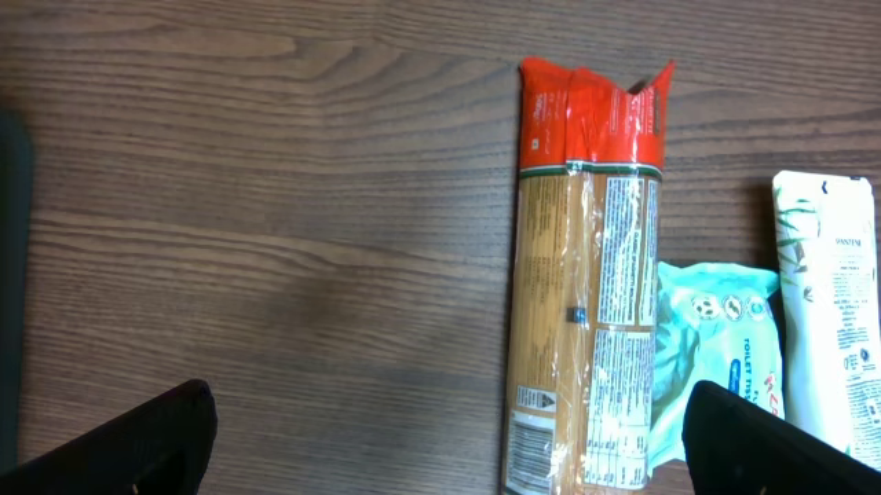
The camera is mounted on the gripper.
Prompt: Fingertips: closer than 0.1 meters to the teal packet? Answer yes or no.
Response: No.

